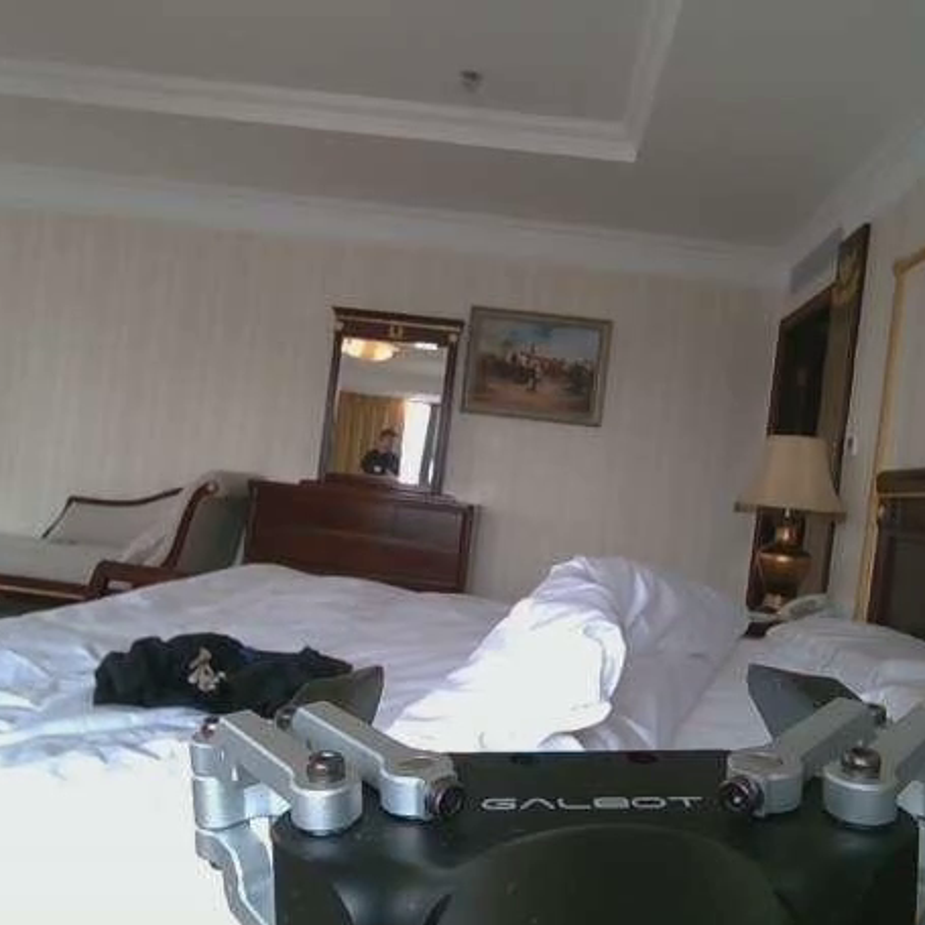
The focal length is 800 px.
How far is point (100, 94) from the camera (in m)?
3.498
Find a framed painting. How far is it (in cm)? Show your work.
Position in the image: (535, 366)
Edge pixels: (467, 359), (604, 373)
Size in pixels = sqrt((604 - 467)**2 + (373 - 359)**2) = 138 px
Physical size ~ 76.3 cm
Distance = focal length * physical size / size in pixels = 800 * 76.3 / 138 = 442.3 cm
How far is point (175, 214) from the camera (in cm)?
445.7
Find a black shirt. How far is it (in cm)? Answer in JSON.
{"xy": [379, 462], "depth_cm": 443.7}
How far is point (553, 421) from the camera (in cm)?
443.4
